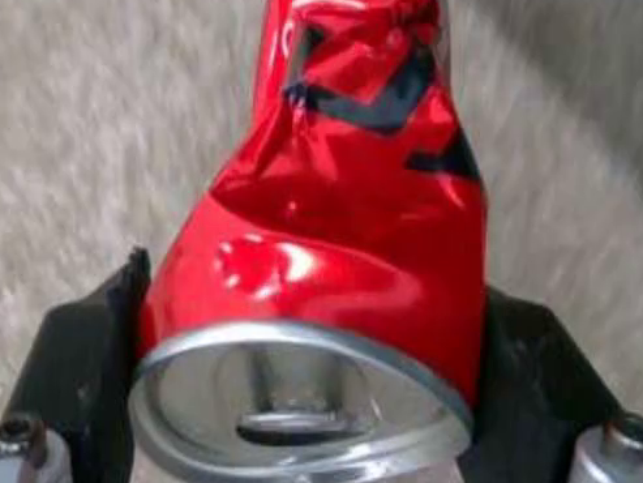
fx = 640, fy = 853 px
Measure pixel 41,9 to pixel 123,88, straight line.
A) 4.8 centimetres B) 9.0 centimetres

A) 4.8 centimetres

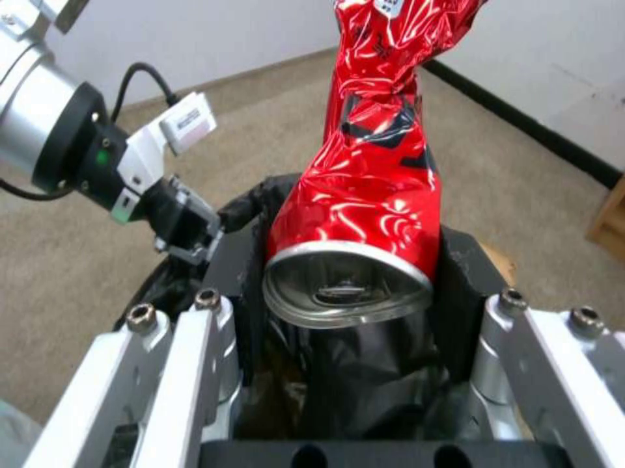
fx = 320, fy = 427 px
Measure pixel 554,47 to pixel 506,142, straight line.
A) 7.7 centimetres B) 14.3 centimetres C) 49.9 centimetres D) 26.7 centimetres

D) 26.7 centimetres

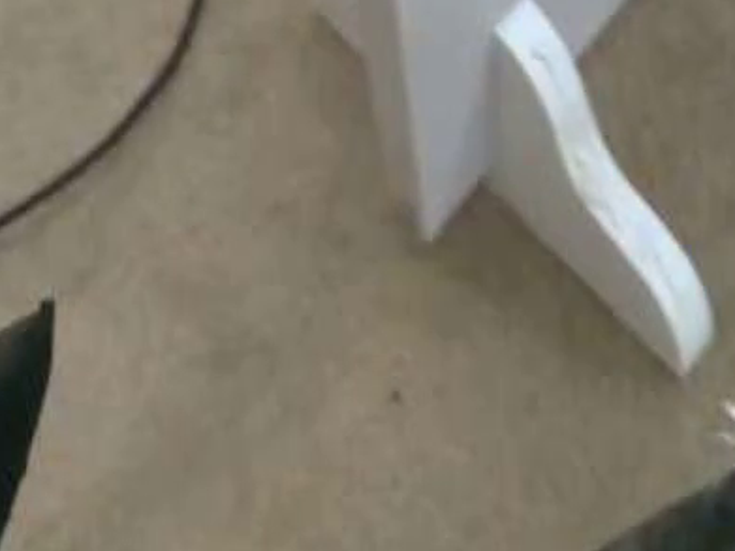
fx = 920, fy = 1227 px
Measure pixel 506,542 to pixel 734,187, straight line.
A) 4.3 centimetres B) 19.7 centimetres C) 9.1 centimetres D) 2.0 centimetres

B) 19.7 centimetres

